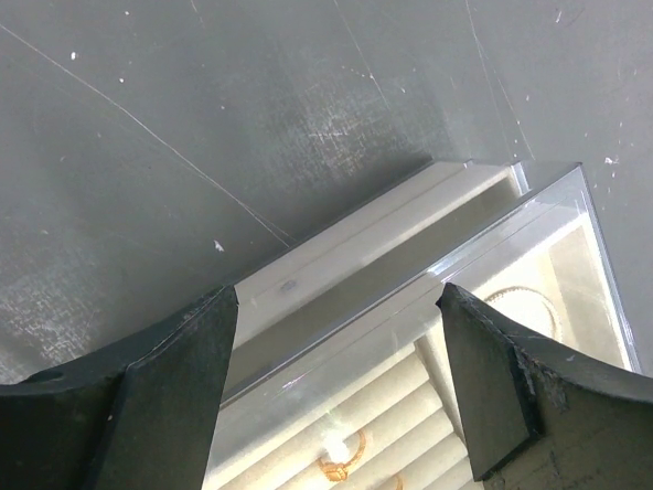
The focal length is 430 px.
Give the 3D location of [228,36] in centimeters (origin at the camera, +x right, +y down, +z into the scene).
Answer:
(-4.7, -10.0, 20.6)

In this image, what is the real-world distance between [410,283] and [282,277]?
73 mm

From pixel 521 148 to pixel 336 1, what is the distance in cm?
14.5

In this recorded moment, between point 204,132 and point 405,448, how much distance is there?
0.562ft

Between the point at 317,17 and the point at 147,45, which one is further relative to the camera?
the point at 317,17

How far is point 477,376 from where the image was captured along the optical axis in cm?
11.1

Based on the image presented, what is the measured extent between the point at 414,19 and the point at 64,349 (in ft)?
0.82

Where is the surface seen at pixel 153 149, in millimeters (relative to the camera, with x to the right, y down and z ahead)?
(-83, -46, 206)

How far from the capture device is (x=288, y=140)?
0.23 meters

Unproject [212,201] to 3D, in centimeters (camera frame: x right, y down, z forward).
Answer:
(-5.8, -2.2, 22.0)

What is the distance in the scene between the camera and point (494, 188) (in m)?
0.18

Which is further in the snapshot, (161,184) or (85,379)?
(161,184)

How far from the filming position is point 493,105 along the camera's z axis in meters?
0.26

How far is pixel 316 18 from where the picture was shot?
216mm

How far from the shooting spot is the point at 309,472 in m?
0.17

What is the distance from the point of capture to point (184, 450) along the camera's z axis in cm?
10.3

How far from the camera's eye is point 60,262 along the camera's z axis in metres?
0.20

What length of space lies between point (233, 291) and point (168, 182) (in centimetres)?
9.2

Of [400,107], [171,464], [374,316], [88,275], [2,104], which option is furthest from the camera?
[400,107]

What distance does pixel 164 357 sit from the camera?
0.09 meters

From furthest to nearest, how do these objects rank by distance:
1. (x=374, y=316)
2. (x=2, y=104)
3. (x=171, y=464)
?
(x=2, y=104) > (x=374, y=316) > (x=171, y=464)

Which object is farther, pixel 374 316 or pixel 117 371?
pixel 374 316
